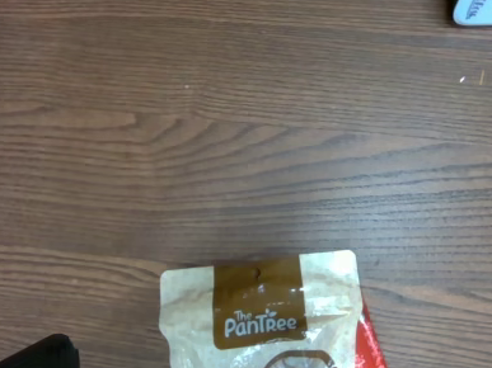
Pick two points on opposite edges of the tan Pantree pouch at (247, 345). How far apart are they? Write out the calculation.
Actual span ≈ 14.2 cm
Edges: (169, 345), (354, 345)
Apparent span = 354 − 169 = 185 px
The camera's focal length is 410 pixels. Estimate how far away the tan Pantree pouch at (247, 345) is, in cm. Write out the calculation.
Depth = focal length × actual span / apparent span = 410 × 14.2 / 185 = 31.5 cm
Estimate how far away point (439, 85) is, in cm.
34.7
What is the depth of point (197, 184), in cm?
34.4
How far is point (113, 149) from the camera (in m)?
0.349
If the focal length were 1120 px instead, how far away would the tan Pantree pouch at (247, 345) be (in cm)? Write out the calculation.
Depth = focal length × actual span / apparent span = 1120 × 14.2 / 185 = 86.0 cm
